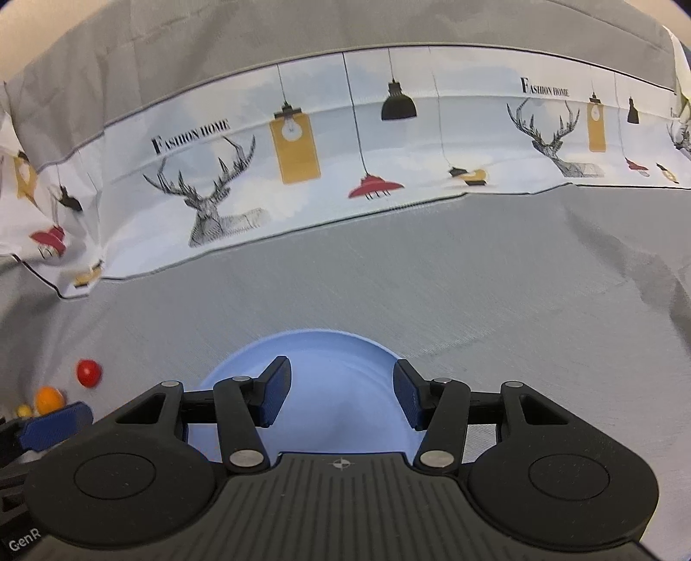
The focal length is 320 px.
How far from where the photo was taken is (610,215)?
0.351 m

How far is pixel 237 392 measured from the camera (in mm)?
87

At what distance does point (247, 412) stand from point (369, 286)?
26.1cm

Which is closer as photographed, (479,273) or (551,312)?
(551,312)

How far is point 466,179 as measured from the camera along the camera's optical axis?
1.368 ft

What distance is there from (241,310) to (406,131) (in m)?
0.369

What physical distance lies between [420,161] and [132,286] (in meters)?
0.469

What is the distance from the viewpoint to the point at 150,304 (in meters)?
0.352

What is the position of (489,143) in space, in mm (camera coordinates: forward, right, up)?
(483, 255, 254)

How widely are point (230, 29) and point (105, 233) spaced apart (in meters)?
0.404

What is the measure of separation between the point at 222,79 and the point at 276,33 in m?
0.107

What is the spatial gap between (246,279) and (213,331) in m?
0.075

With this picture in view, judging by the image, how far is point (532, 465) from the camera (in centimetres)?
5.0

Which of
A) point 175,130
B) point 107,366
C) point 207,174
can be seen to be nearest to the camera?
point 107,366

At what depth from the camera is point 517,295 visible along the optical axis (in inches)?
11.61

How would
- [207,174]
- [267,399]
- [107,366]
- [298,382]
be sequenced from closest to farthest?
1. [267,399]
2. [298,382]
3. [107,366]
4. [207,174]

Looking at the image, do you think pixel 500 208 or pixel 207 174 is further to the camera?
pixel 207 174

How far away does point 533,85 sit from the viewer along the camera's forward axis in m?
0.419

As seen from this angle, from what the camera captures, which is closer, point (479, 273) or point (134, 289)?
point (479, 273)

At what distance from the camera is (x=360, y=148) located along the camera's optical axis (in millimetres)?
477

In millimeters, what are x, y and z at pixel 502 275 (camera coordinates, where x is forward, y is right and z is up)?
(314, 170, 15)

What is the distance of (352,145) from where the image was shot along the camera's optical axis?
47.3 cm

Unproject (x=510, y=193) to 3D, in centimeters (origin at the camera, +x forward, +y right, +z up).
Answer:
(40.5, 24.0, 13.6)
